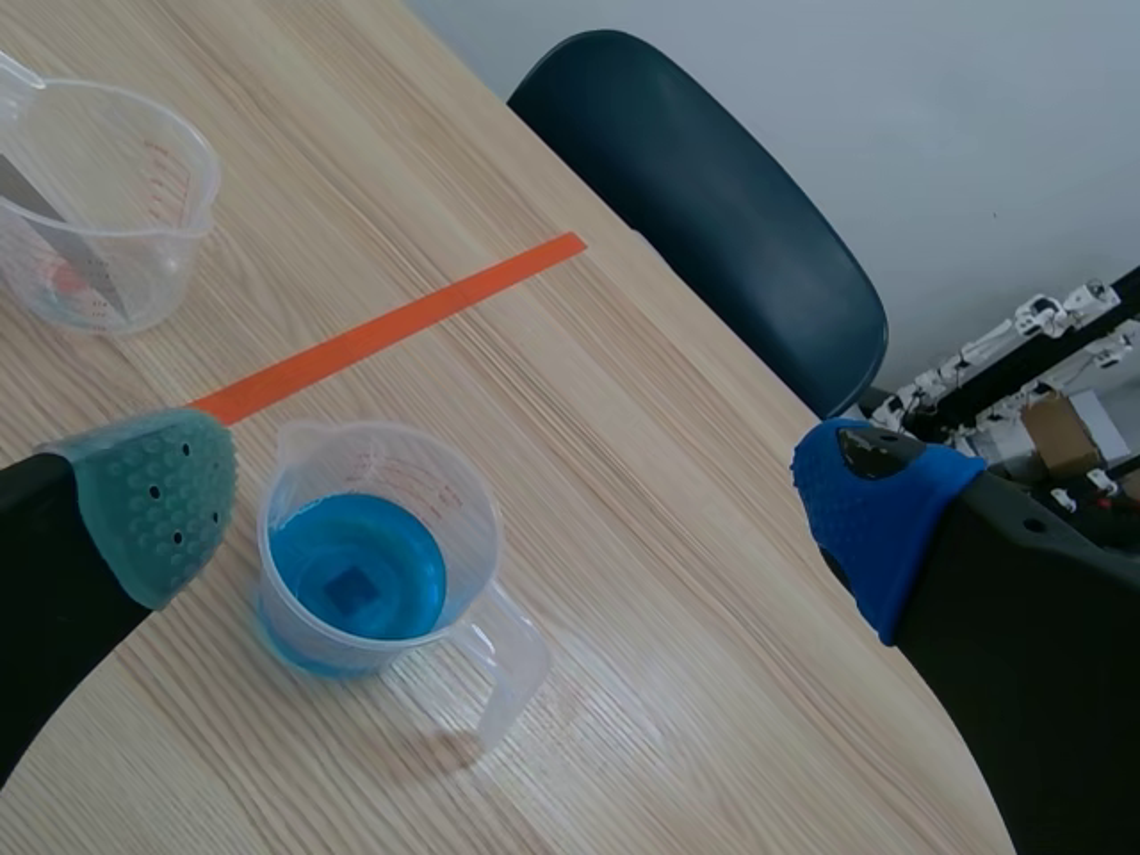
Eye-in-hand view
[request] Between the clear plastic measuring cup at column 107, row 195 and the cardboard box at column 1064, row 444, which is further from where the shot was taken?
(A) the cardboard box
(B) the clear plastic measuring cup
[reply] (A) the cardboard box
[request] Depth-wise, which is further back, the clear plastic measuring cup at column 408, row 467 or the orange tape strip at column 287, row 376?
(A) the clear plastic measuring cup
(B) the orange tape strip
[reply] (B) the orange tape strip
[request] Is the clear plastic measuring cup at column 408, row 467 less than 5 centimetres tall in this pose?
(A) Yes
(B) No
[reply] (B) No
